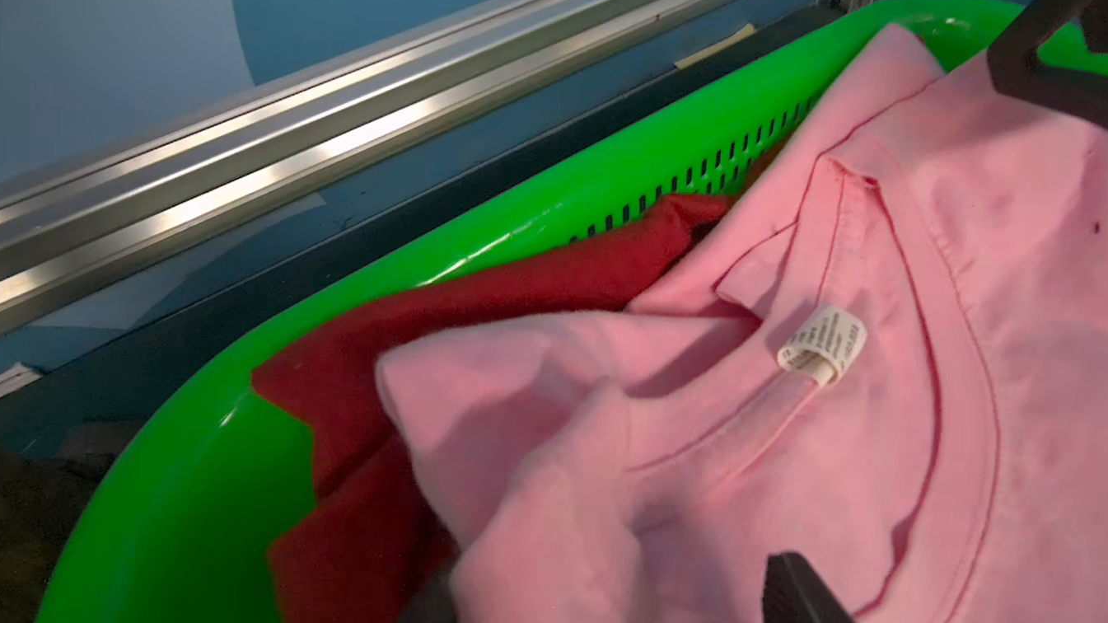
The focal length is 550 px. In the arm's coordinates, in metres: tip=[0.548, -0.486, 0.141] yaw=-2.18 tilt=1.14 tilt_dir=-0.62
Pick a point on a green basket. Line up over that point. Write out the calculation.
Green basket: pixel (161, 615)
Spot straight below the gripper: (624, 589)
Error right in the image ≈ -0.098 m
Error up in the image ≈ -0.006 m
Image right, in the arm's axes = (cos(yaw), sin(yaw)) = (cos(-2.18), sin(-2.18)) = (-0.572, -0.820)
Image up, in the arm's axes = (-sin(yaw), cos(yaw)) = (0.820, -0.572)
Move = error right × image right + error up × image up = -0.098 × (-0.572, -0.820) + (-0.006) × (0.820, -0.572) = (0.051, 0.084) m
Target = tip + move = (0.548, -0.486) + (0.051, 0.084) = (0.599, -0.402) m
Length of the move = √(0.051² + 0.084²) = 0.098 m
Lined up to begin with (within 0.02 m)? 0.098 ≥ 0.02, so no
